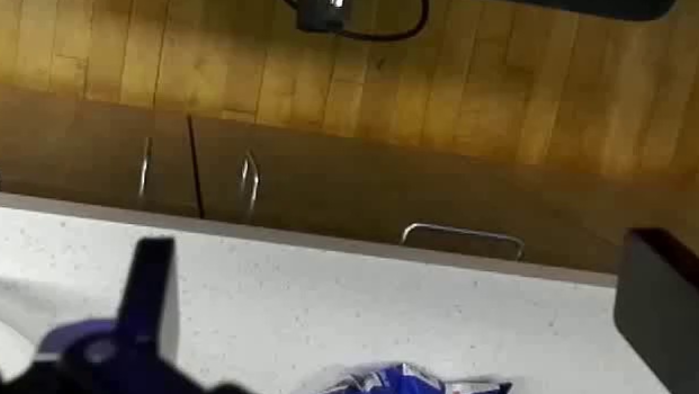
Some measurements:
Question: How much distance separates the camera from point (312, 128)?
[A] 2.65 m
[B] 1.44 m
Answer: B

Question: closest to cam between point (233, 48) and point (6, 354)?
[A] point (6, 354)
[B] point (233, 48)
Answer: A

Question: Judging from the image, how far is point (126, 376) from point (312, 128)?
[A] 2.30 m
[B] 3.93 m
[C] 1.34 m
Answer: C

